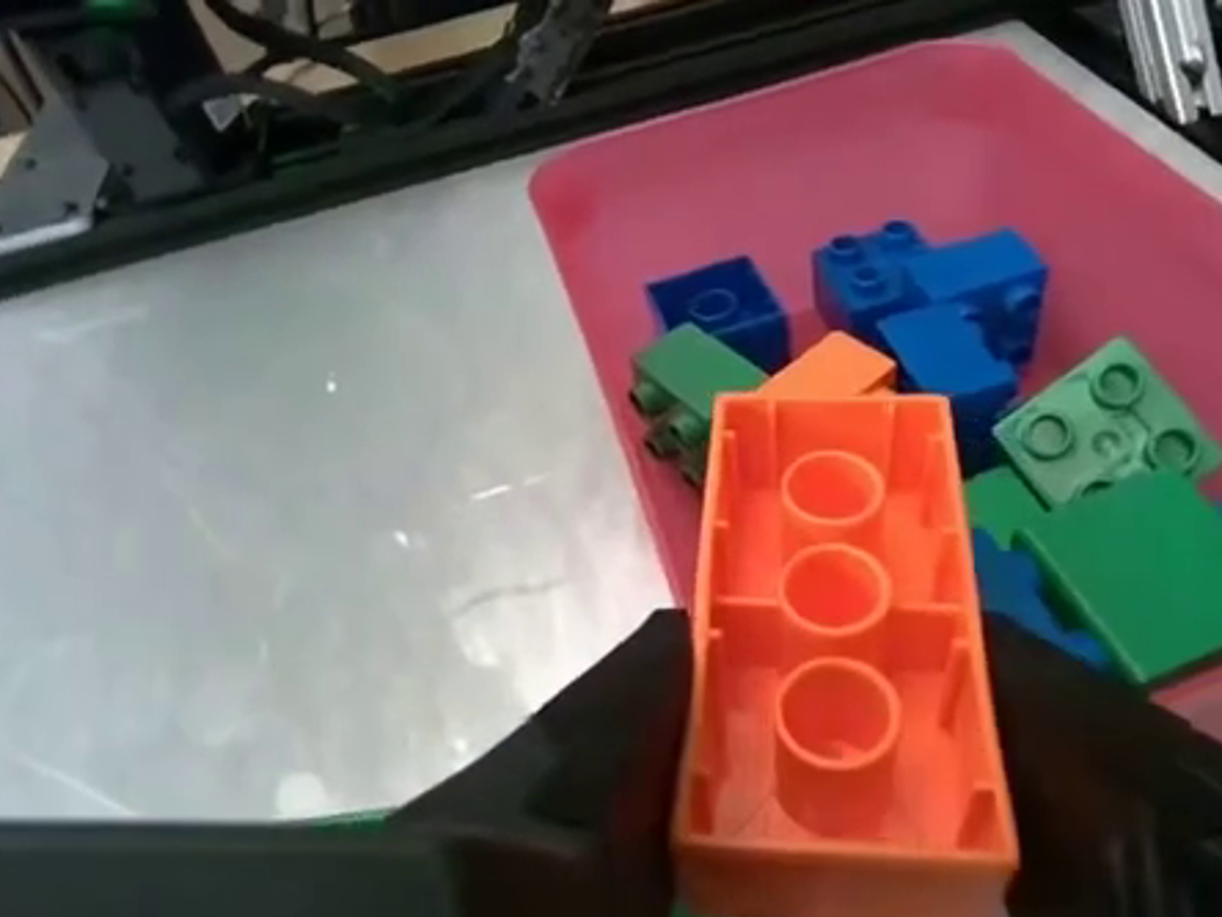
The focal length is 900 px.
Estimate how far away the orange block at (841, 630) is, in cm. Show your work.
Real size ≈ 3.1 cm
Edge pixels: (692, 620), (983, 640)
Size in pixels = √((983 - 692)² + (640 - 620)²) = 292 px
Depth = focal length × real size / size in pixels = 900 × 3.1 / 292 = 9.6 cm
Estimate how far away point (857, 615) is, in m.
0.109
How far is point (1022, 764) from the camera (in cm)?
8.1
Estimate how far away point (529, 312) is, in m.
0.297
